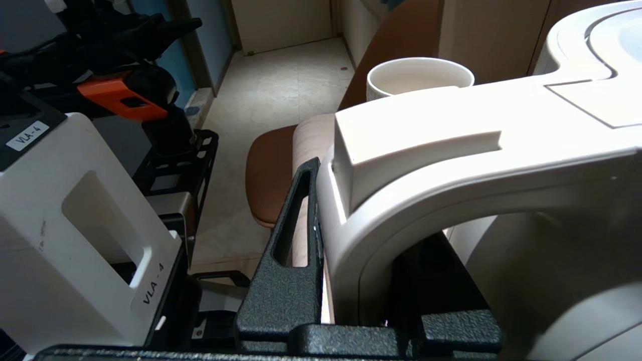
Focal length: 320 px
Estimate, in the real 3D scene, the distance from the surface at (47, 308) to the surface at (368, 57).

Roughly 0.894 m in a straight line.

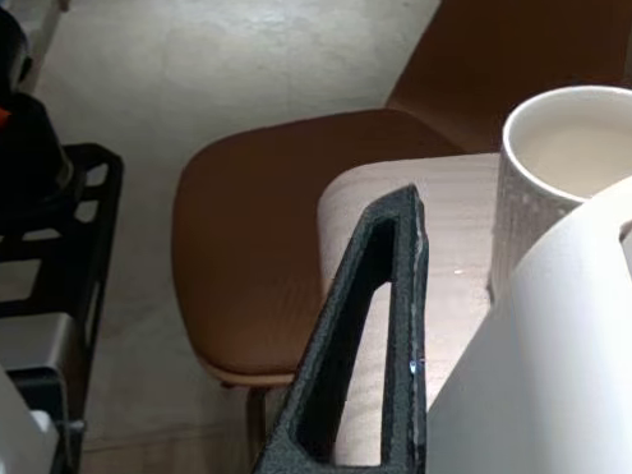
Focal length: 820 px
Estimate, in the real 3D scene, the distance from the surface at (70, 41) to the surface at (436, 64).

Roughly 1.809 m in a straight line.

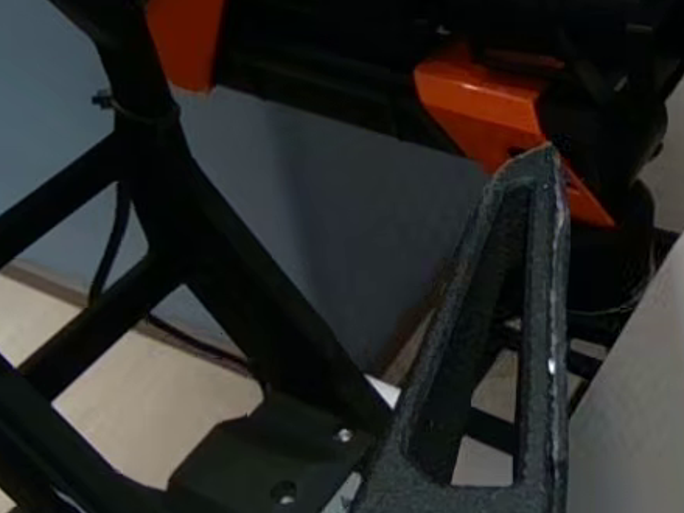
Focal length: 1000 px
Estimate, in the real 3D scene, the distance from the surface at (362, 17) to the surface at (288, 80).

Roughly 0.079 m in a straight line.

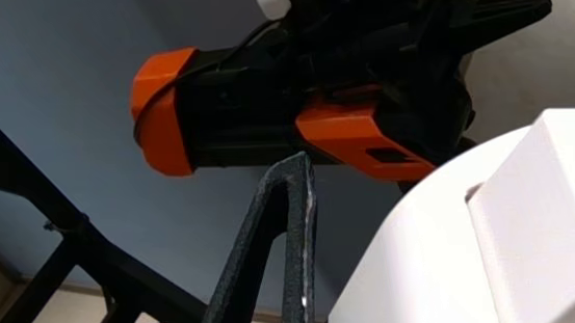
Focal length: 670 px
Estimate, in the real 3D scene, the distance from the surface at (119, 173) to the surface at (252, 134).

Roughly 0.661 m in a straight line.

